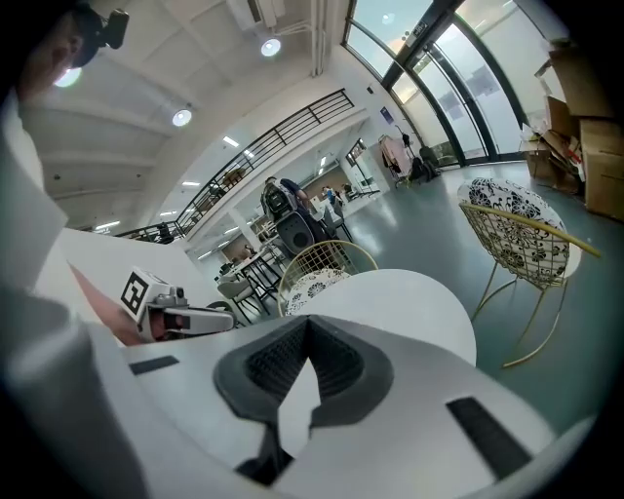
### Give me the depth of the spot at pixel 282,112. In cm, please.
356.0 centimetres

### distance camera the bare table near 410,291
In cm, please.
30.6 centimetres

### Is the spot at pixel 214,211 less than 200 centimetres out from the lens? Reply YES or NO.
NO

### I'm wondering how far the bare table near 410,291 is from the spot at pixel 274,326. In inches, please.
13.6 inches

